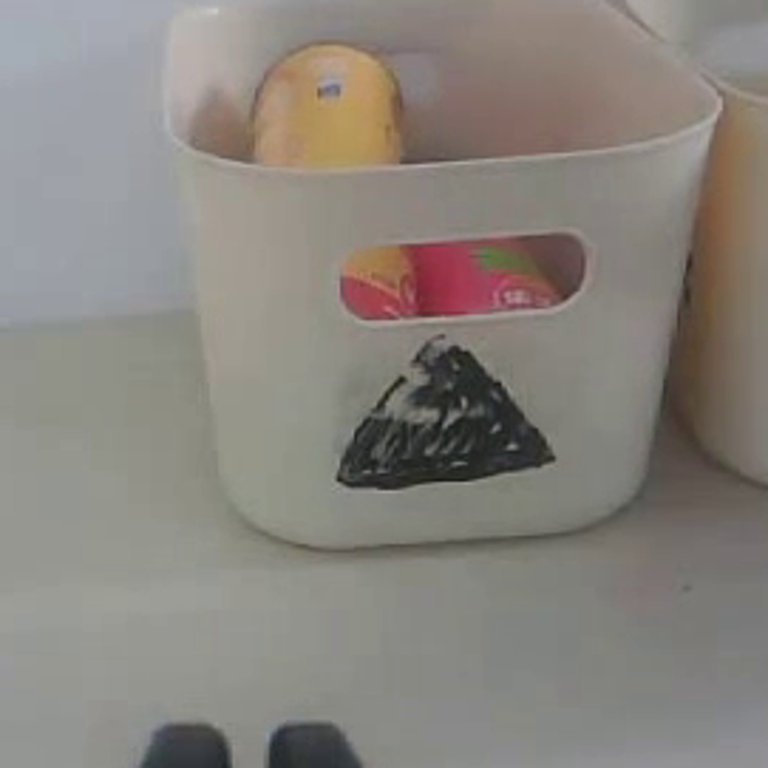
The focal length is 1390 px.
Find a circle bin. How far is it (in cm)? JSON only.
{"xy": [556, 126], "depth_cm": 61.6}
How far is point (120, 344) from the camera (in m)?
0.674
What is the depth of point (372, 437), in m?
0.474
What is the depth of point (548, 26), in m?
0.614
